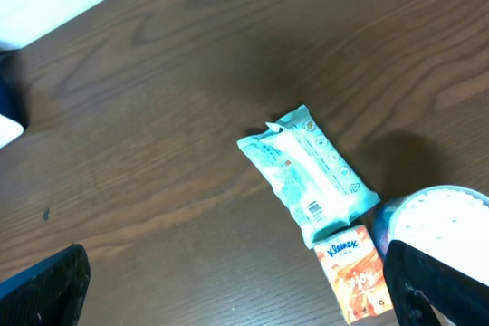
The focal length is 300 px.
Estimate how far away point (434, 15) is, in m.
0.32
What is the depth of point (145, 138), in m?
0.38
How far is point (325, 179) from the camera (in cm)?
29.2
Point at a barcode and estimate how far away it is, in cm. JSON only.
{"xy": [315, 209], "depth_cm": 29.4}
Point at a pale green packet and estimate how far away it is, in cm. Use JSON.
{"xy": [325, 195], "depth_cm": 29.1}
